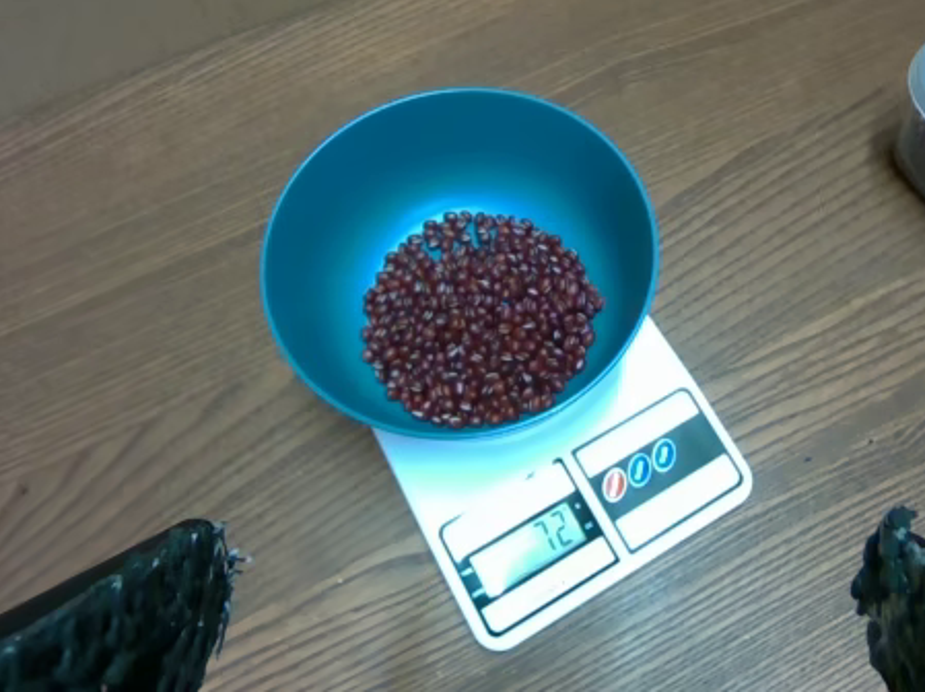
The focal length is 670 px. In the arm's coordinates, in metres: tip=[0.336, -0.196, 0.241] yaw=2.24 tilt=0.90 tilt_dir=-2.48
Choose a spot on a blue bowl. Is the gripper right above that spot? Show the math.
Blue bowl: at (458, 149)
Spot straight below the gripper: (547, 616)
Offset right in the image ~ -0.048 m
Offset up in the image ~ 0.214 m
Image right, in the arm's axes = (cos(yaw), sin(yaw)) = (cos(2.24), sin(2.24)) = (-0.620, 0.784)
Image up, in the arm's axes = (-sin(yaw), cos(yaw)) = (-0.784, -0.620)
Move = offset right * image right + offset up * image up = -0.048 * (-0.620, 0.784) + 0.214 * (-0.784, -0.620) = (-0.138, -0.170) m
New position = tip + move = (0.336, -0.196) + (-0.138, -0.170) = (0.198, -0.366) m
Distance to move = sqrt((-0.138)**2 + (-0.170)**2) = 0.219 m
Lined up (within 0.02 m)? 0.219 >= 0.02, so no
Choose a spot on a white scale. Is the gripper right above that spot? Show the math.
White scale: at (559, 503)
Spot straight below the gripper: (547, 616)
Offset right in the image ~ 0.005 m
Offset up in the image ~ 0.050 m
Image right, in the arm's axes = (cos(yaw), sin(yaw)) = (cos(2.24), sin(2.24)) = (-0.620, 0.784)
Image up, in the arm's axes = (-sin(yaw), cos(yaw)) = (-0.784, -0.620)
Move = offset right * image right + offset up * image up = 0.005 * (-0.620, 0.784) + 0.050 * (-0.784, -0.620) = (-0.042, -0.027) m
New position = tip + move = (0.336, -0.196) + (-0.042, -0.027) = (0.294, -0.223) m
Distance to move = sqrt((-0.042)**2 + (-0.027)**2) = 0.050 m
Lined up (within 0.02 m)? 0.050 >= 0.02, so no
